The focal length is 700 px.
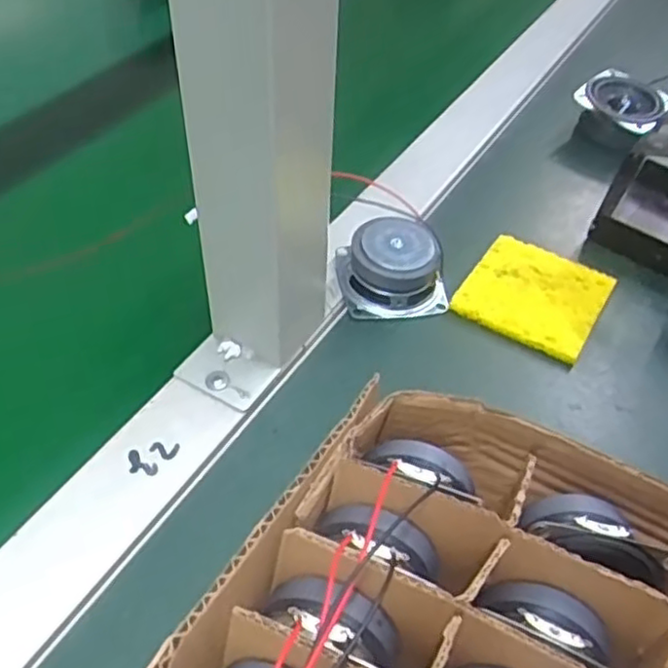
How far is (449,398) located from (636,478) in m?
0.068

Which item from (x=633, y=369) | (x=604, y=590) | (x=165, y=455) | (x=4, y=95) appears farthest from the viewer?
(x=4, y=95)

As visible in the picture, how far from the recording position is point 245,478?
0.918 feet

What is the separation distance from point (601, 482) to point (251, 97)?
0.597 ft

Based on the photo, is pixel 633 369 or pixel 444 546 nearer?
pixel 444 546

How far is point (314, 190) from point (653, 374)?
0.601 ft

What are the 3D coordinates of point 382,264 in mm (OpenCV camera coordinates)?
(23, -33, 334)

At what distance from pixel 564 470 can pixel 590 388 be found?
3.43 inches

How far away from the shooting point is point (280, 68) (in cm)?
23.8

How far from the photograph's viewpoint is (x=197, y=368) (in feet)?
1.042

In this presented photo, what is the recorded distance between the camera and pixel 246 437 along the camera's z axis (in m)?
0.293

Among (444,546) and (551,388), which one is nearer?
(444,546)

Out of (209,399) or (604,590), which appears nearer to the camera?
(604,590)

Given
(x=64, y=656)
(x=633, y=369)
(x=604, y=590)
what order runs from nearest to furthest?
(x=604, y=590) → (x=64, y=656) → (x=633, y=369)

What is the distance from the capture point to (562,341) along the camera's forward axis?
334 millimetres

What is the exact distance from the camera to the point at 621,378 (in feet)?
1.072

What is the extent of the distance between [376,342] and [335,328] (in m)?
0.021

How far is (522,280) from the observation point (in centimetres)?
36.0

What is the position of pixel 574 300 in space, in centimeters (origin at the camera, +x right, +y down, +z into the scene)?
(12.1, -1.7, 35.1)

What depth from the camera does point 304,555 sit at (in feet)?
0.700

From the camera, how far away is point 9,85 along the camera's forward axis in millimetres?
548

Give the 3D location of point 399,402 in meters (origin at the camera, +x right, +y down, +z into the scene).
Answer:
(0.023, 0.025, 0.250)

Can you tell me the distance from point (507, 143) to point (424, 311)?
16.9 cm
